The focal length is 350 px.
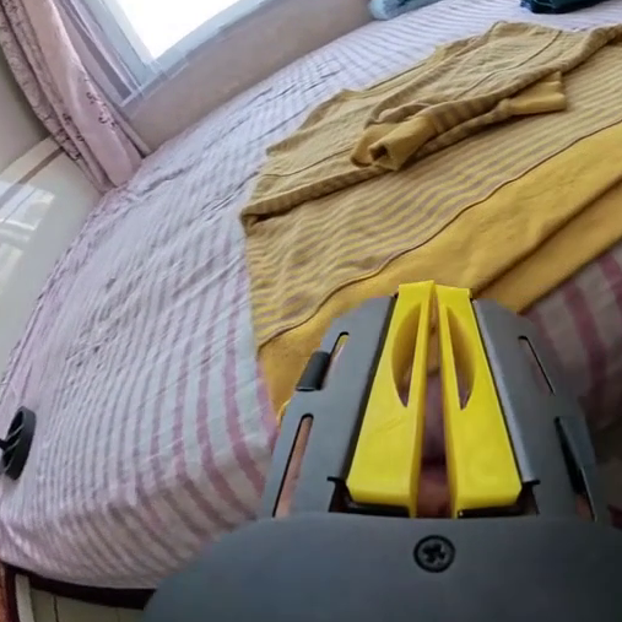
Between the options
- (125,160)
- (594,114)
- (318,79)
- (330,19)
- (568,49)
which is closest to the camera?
(594,114)

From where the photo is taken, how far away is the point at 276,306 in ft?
1.088

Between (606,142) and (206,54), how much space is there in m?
2.157

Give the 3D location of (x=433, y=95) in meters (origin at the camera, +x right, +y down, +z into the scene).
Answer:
(0.148, -0.291, 0.387)

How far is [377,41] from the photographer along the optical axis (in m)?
0.986

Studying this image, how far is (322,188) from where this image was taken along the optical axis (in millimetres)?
429

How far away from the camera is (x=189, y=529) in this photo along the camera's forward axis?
1.022ft

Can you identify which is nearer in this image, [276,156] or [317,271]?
[317,271]

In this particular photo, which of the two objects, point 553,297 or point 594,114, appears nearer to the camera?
point 553,297

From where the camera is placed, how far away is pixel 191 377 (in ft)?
1.214

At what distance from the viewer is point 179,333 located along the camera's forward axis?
457 millimetres

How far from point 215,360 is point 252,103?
1.267 meters

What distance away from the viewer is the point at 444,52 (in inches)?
22.26

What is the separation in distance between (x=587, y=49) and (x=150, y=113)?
2223 millimetres

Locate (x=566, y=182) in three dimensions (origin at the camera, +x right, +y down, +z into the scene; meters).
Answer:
(0.193, -0.102, 0.205)

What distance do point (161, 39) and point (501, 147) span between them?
233.0 cm

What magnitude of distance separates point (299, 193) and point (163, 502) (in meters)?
0.389

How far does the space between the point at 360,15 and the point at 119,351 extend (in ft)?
6.657

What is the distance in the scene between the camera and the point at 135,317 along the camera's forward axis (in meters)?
0.588

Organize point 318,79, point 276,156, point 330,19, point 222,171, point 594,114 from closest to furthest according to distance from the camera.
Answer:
point 594,114, point 276,156, point 222,171, point 318,79, point 330,19

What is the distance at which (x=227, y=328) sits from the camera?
38.8 cm

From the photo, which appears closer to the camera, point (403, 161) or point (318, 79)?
point (403, 161)

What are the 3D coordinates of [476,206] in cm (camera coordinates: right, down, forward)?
(13.4, -8.7, 25.4)
